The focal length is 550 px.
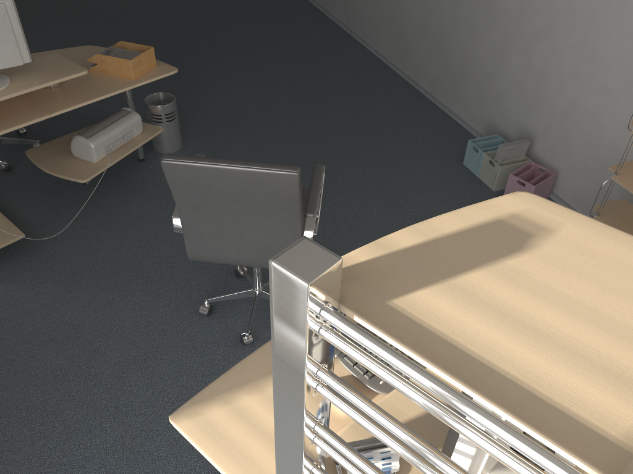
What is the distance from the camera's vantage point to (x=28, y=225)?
3.23 meters

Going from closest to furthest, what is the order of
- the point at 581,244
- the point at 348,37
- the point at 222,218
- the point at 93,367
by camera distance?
1. the point at 581,244
2. the point at 222,218
3. the point at 93,367
4. the point at 348,37

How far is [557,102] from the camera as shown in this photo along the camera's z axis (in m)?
3.42

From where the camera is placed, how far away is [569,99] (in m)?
3.33

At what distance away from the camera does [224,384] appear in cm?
156

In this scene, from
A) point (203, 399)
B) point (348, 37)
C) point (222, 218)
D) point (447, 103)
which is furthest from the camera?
point (348, 37)

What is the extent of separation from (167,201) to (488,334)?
2.96 metres

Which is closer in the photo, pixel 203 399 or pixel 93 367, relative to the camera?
pixel 203 399

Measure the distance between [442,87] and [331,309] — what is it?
13.6 ft

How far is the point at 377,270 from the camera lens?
2.84ft

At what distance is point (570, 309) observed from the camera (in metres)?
0.81

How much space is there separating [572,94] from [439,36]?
1470 millimetres

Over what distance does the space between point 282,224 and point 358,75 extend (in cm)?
331

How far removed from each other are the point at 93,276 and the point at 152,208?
2.09ft

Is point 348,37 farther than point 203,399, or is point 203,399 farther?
point 348,37

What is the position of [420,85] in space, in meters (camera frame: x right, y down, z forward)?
(0.92, -1.34, 4.85)

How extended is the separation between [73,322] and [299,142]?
209 centimetres

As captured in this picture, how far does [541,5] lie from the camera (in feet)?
11.1

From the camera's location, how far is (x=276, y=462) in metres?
1.08

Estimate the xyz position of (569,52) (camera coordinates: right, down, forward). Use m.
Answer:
(1.50, -1.10, 3.26)

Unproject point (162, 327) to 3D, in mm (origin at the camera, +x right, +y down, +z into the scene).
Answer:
(-747, 440, 2666)

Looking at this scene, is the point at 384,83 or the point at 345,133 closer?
the point at 345,133

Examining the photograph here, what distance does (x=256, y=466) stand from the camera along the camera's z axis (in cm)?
138
